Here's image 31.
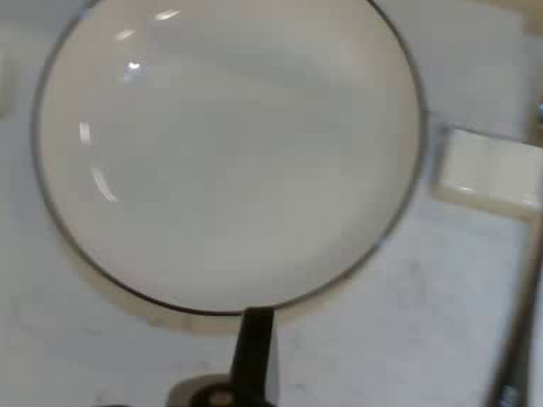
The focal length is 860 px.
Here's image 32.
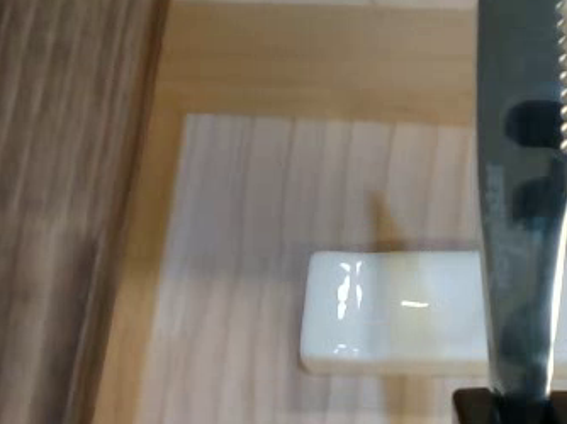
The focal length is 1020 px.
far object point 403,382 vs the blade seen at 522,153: point 403,382
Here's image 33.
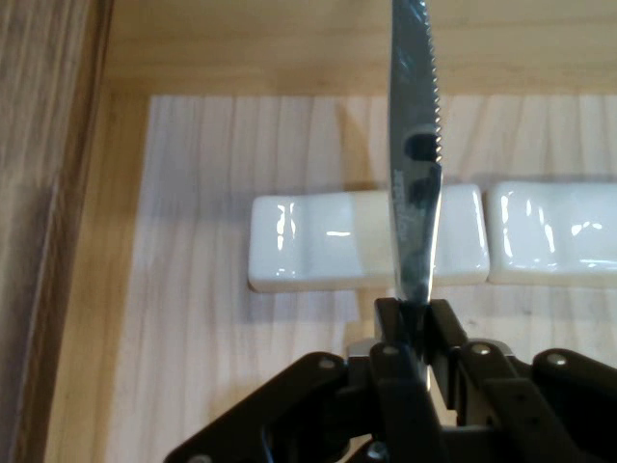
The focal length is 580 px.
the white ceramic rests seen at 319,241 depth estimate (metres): 0.26
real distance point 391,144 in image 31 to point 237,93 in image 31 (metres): 0.08
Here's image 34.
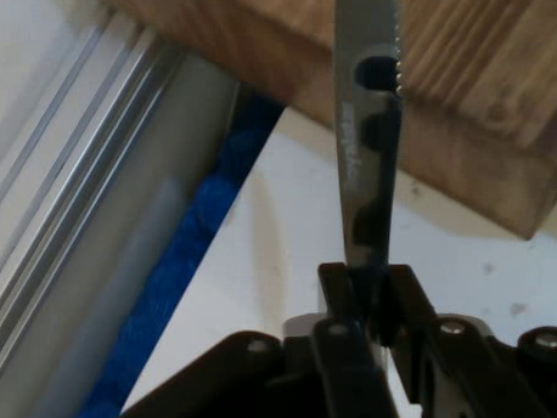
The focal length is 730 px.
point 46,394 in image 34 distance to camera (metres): 0.69
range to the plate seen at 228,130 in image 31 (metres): 0.43
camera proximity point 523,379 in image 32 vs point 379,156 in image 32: point 523,379 in image 32
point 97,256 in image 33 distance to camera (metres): 0.29
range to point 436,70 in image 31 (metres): 0.43
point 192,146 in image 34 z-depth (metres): 0.70
